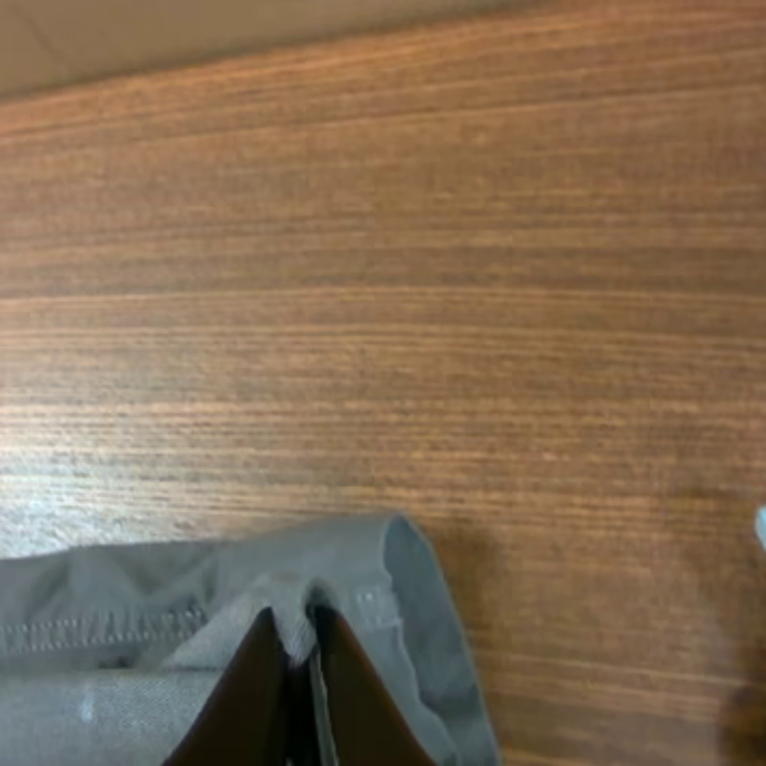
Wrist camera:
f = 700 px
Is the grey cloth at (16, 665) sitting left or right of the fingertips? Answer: left
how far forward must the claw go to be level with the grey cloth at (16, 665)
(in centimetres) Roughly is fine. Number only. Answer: 9
